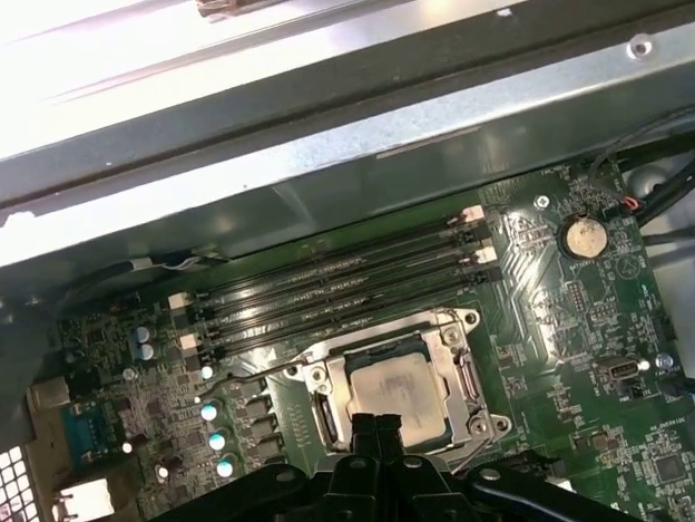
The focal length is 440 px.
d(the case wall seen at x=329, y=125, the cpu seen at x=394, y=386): 16 cm
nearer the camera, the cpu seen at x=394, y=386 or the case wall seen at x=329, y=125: The case wall
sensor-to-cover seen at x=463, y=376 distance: 22 cm
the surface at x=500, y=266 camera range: 22 cm
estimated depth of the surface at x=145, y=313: 23 cm
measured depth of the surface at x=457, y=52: 8 cm
